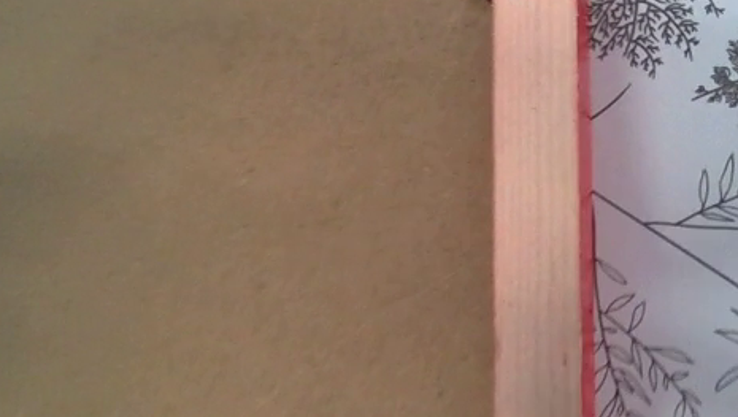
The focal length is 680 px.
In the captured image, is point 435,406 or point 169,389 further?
point 169,389

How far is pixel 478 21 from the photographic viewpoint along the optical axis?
141mm

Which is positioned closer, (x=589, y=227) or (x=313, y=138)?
(x=589, y=227)

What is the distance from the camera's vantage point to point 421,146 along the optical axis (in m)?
0.142

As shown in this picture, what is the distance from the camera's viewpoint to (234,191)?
0.159 meters

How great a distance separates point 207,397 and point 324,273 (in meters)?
0.039

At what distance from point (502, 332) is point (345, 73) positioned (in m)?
0.067

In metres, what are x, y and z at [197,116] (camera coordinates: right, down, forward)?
(-0.039, -0.021, 0.167)

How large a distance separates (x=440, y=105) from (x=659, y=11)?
0.049 meters

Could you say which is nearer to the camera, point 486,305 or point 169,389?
point 486,305

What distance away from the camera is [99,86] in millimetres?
182

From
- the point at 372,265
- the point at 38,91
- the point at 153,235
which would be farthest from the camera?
the point at 38,91

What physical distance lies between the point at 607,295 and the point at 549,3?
57mm

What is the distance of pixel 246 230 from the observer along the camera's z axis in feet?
0.512

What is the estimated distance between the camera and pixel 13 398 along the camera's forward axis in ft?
0.576

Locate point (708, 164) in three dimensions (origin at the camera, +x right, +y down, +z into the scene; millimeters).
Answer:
(67, -9, 127)

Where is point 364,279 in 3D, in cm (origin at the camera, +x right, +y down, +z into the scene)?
(-0.1, 1.5, 14.2)

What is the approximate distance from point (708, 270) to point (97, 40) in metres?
0.154

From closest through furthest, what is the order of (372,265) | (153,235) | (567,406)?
(567,406) < (372,265) < (153,235)

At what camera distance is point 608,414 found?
12.7 cm

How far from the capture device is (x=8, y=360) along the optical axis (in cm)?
17.9

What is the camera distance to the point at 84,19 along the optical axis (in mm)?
187

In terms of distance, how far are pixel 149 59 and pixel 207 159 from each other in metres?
0.031
